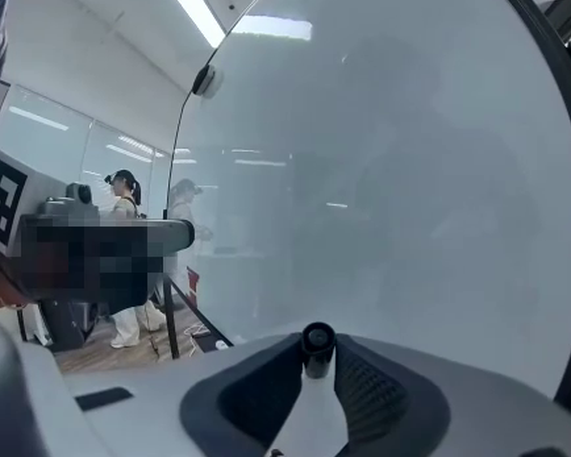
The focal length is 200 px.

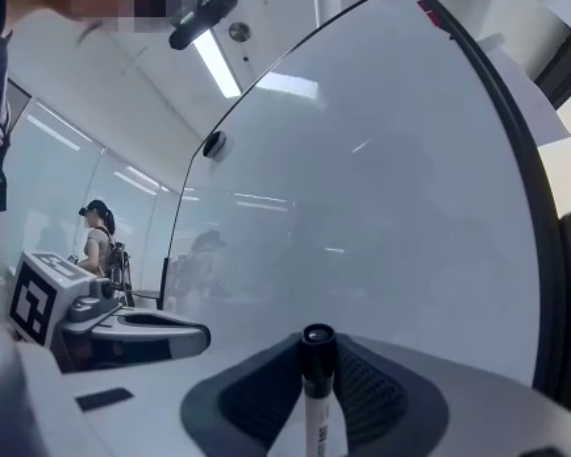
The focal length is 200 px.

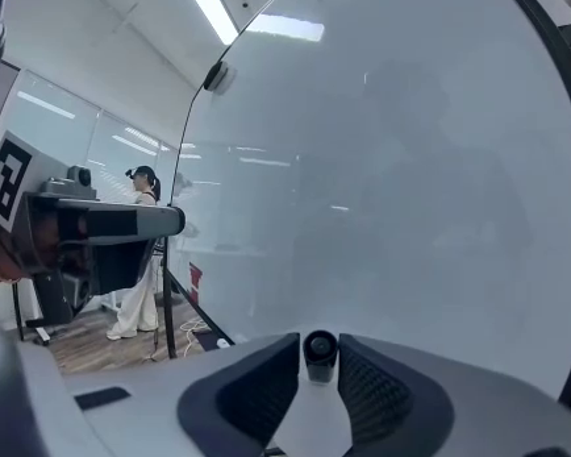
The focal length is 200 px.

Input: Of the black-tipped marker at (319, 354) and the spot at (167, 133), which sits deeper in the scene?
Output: spot at (167, 133)
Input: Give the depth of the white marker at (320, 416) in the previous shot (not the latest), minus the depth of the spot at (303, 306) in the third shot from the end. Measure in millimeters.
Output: -96
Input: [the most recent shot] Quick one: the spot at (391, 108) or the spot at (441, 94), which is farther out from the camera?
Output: spot at (391, 108)
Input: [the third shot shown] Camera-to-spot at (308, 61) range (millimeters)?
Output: 234
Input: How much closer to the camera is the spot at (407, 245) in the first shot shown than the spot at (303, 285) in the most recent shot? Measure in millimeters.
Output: 93
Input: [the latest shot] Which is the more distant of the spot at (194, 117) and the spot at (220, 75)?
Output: spot at (194, 117)
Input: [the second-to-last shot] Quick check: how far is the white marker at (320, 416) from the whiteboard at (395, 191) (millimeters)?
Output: 194
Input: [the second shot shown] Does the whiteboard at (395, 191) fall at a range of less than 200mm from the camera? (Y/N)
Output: Y.
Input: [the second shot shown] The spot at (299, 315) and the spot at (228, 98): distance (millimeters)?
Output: 2304
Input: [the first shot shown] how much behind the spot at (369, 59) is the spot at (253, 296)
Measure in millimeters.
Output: 132
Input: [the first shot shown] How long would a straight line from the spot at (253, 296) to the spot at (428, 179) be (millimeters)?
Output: 252
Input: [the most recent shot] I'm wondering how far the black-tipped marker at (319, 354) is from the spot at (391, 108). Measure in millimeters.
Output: 192
